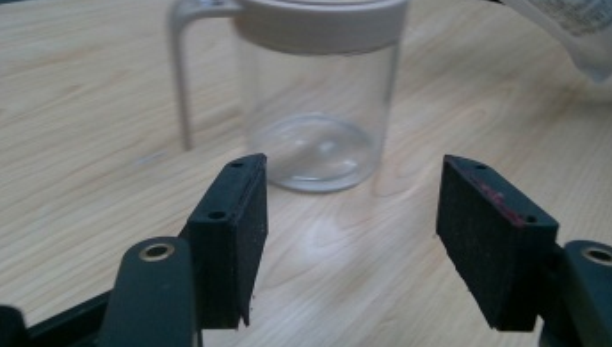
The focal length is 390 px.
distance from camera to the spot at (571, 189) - 20.6 cm
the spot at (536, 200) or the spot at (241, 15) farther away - the spot at (536, 200)
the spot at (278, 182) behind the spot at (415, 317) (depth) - 5.3 cm
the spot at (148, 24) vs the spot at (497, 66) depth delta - 5.5 cm
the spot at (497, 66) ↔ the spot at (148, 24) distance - 33.2 cm
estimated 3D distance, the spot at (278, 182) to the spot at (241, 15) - 8.4 cm
